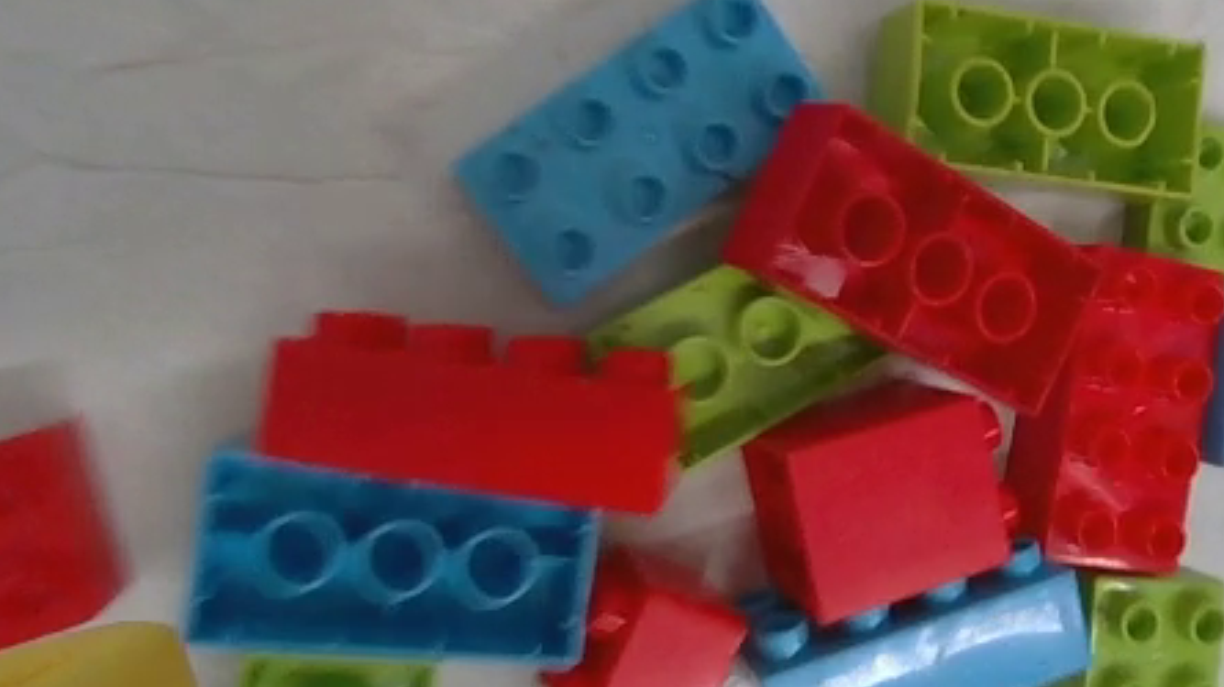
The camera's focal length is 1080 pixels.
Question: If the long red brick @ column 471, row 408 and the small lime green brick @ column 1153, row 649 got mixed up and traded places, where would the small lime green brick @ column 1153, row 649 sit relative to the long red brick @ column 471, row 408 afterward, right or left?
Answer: left

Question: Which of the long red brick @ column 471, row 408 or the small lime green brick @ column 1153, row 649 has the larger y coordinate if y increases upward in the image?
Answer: the long red brick

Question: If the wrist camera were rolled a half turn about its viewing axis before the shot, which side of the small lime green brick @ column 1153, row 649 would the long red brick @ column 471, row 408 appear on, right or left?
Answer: right

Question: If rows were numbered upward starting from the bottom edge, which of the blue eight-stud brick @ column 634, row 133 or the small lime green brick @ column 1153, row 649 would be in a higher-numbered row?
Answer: the blue eight-stud brick

